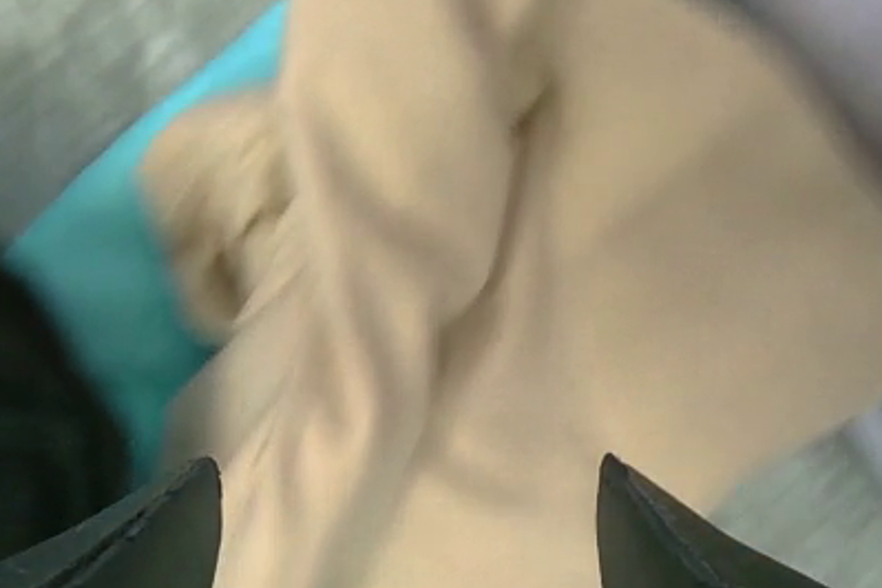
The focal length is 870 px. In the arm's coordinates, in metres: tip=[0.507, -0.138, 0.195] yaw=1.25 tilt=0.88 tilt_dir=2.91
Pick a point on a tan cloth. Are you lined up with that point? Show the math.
Tan cloth: pixel (538, 222)
Where the gripper would land, going straight down: (466, 433)
Gap right in the image: about 0.022 m
Gap up in the image: about 0.063 m
Image right, in the arm's axes = (cos(yaw), sin(yaw)) = (cos(1.25), sin(1.25)) = (0.315, 0.949)
Image up, in the arm's axes = (-sin(yaw), cos(yaw)) = (-0.949, 0.315)
Move = gap right * image right + gap up * image up = 0.022 * (0.315, 0.949) + 0.063 * (-0.949, 0.315) = (-0.053, 0.041) m
New position = tip + move = (0.507, -0.138) + (-0.053, 0.041) = (0.454, -0.097) m
Distance to move = sqrt((-0.053)^2 + 0.041^2) = 0.067 m
Lined up (within 0.02 m)? 0.067 >= 0.02, so no
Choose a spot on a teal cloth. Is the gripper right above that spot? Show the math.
Teal cloth: pixel (91, 255)
Where the gripper would land, going straight down: (466, 433)
Gap right in the image: about -0.134 m
Gap up in the image: about 0.060 m
Image right, in the arm's axes = (cos(yaw), sin(yaw)) = (cos(1.25), sin(1.25)) = (0.315, 0.949)
Image up, in the arm's axes = (-sin(yaw), cos(yaw)) = (-0.949, 0.315)
Move = gap right * image right + gap up * image up = -0.134 * (0.315, 0.949) + 0.060 * (-0.949, 0.315) = (-0.099, -0.108) m
New position = tip + move = (0.507, -0.138) + (-0.099, -0.108) = (0.408, -0.246) m
Distance to move = sqrt((-0.099)^2 + (-0.108)^2) = 0.147 m
Lined up (within 0.02 m)? 0.147 >= 0.02, so no
